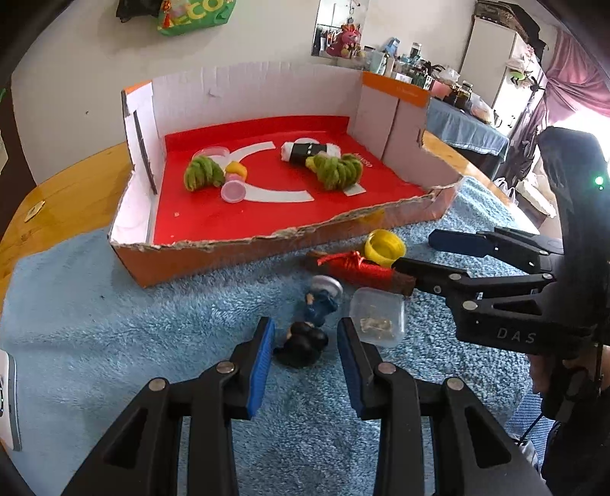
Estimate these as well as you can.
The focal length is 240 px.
Where in the image can you see the cluttered side table? (458, 115)
i need the depth for the spot at (351, 432)
Report lengths in centimeters. Leave out the unit. 9.9
Any torn cardboard box in view? (yes/no) Yes
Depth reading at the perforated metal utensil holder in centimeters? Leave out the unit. Not found
Locate a yellow cap and estimate the distance from the camera (centimeters). (385, 248), 16.9 cm
Locate the black-and-white roll and estimate the distance from the camera (centimeters). (309, 151), 22.2 cm
